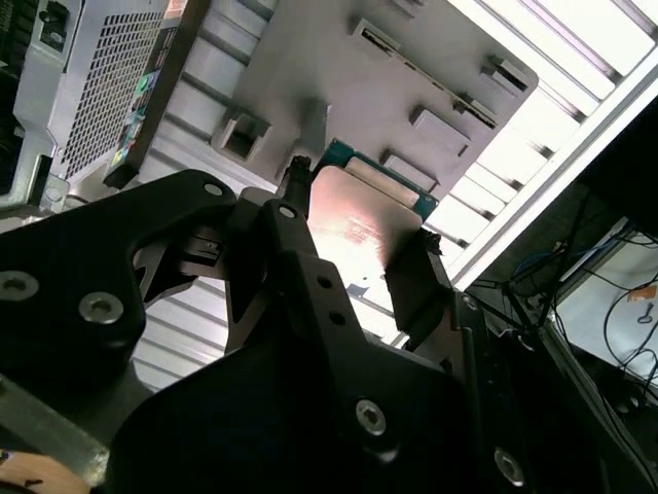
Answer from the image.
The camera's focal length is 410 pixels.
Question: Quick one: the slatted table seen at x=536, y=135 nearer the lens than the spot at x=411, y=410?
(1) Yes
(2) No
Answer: 2

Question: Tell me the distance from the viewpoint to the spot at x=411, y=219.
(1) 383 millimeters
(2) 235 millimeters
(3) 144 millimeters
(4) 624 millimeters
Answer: 3

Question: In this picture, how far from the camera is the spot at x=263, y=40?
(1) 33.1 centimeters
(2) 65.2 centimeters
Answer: 1

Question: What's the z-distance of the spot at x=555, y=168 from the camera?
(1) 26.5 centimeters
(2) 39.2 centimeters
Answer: 2

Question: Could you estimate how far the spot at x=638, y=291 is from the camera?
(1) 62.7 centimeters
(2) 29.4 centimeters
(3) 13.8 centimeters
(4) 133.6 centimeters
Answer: 4

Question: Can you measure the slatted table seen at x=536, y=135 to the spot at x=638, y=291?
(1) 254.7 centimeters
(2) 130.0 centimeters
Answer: 2

